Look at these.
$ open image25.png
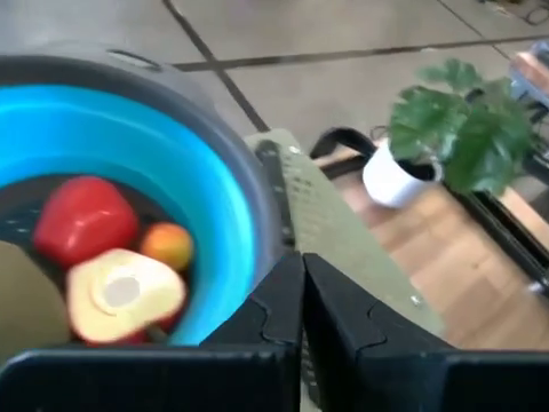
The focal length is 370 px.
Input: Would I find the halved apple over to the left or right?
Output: Left
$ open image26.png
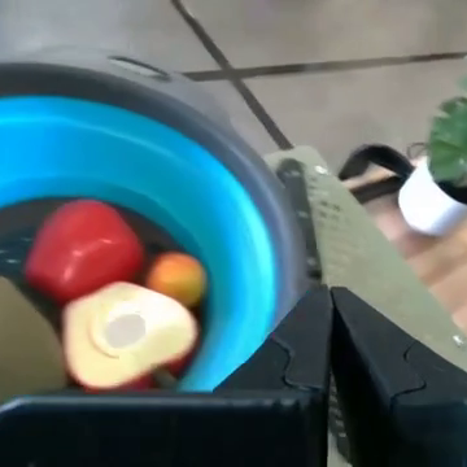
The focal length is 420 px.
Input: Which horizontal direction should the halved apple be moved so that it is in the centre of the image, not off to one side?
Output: Right
